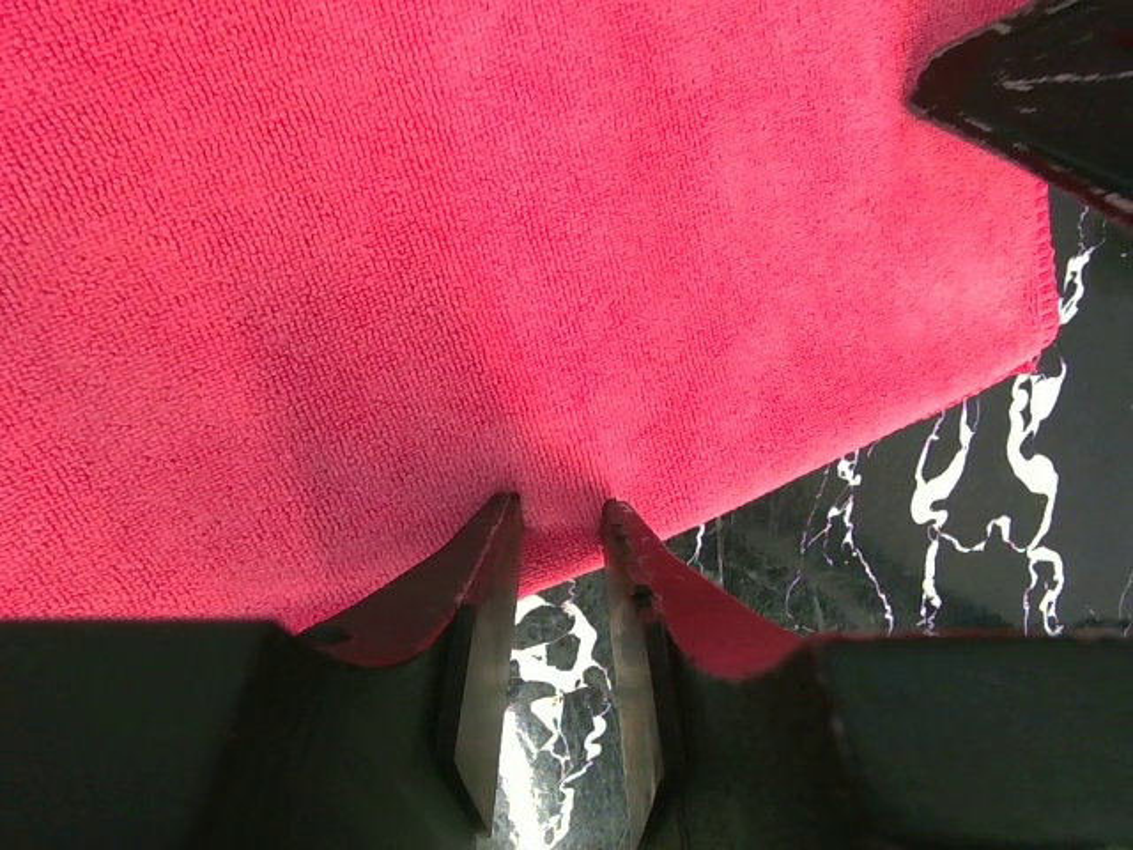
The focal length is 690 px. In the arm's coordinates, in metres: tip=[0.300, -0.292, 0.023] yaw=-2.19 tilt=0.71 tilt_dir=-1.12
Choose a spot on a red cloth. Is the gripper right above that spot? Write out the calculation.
Red cloth: pixel (360, 266)
Where the gripper would land: (555, 515)
Offset right in the image ≈ -0.038 m
Offset up in the image ≈ 0.054 m
Image right, in the arm's axes = (cos(yaw), sin(yaw)) = (cos(-2.19), sin(-2.19)) = (-0.580, -0.814)
Image up, in the arm's axes = (-sin(yaw), cos(yaw)) = (0.814, -0.580)
Move = offset right * image right + offset up * image up = -0.038 * (-0.580, -0.814) + 0.054 * (0.814, -0.580) = (0.066, 0.000) m
New position = tip + move = (0.300, -0.292) + (0.066, 0.000) = (0.366, -0.292) m
Length of the move = sqrt(0.066^2 + 0.000^2) = 0.066 m
Lined up (within 0.02 m)? 0.066 >= 0.02, so no
